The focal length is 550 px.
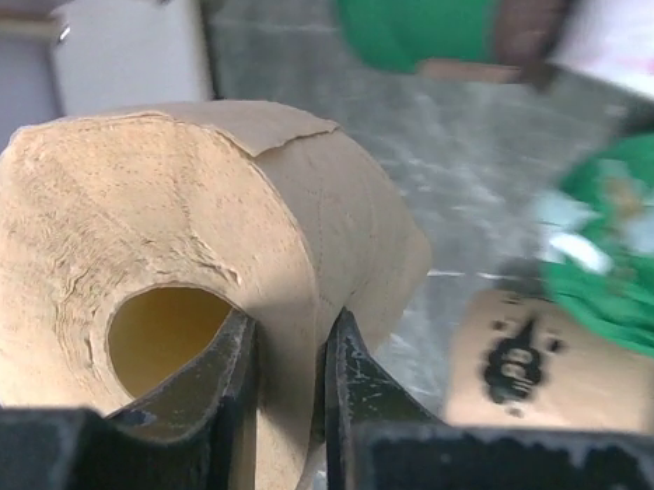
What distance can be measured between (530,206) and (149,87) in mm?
342

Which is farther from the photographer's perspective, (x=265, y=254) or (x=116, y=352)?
(x=116, y=352)

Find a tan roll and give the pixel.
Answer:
[200, 293]

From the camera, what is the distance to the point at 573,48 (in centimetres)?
27.9

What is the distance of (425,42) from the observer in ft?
1.057

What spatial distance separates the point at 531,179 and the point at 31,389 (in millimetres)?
345

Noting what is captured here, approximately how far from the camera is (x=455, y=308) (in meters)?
0.448

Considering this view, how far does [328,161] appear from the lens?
0.148 metres

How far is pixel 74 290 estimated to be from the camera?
14.3cm

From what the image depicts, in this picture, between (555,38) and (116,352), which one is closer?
(116,352)

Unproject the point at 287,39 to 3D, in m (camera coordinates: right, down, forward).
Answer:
(-0.034, -0.179, 0.480)

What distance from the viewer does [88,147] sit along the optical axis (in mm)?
128

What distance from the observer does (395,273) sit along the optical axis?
20.0 cm

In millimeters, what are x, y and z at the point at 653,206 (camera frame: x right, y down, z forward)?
(148, -17, 248)

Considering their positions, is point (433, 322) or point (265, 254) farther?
point (433, 322)

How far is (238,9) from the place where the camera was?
501mm

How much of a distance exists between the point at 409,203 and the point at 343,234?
1.048 ft

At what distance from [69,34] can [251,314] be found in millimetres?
525
